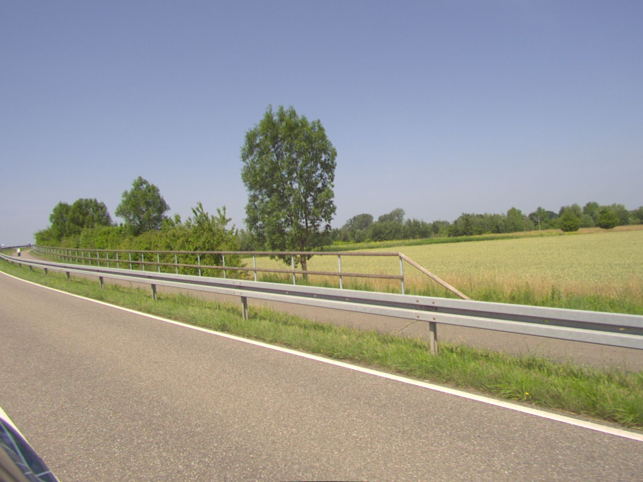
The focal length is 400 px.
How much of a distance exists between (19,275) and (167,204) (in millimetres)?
8931

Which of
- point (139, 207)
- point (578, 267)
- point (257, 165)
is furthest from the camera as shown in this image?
point (139, 207)

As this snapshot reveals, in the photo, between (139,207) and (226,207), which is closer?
(226,207)

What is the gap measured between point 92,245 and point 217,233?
53.4ft

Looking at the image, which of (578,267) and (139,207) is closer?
(578,267)

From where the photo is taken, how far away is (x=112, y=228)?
30345mm

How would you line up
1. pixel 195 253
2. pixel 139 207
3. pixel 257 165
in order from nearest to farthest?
pixel 257 165
pixel 195 253
pixel 139 207

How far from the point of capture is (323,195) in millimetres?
13591

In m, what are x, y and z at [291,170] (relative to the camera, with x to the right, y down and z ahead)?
(-1.18, -2.75, 16.06)

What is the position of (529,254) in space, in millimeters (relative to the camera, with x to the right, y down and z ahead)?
(15624, 1022, 29833)

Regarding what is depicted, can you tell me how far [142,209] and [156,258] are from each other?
4.11 meters

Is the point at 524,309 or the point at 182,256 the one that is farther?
the point at 182,256

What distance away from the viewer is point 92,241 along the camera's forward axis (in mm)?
30571

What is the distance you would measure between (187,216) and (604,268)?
20496 millimetres

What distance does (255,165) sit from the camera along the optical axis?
14.1 metres

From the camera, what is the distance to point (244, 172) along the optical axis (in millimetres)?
14874

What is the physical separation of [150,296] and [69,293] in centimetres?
349

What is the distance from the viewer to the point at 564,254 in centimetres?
2831

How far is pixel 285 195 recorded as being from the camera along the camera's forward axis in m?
14.3

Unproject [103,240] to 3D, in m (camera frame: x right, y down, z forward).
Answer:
(-15.75, -0.02, 29.20)

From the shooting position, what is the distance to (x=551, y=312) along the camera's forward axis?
7.34 m

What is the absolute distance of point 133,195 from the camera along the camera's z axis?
24.9 meters

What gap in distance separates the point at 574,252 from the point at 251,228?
2462 cm
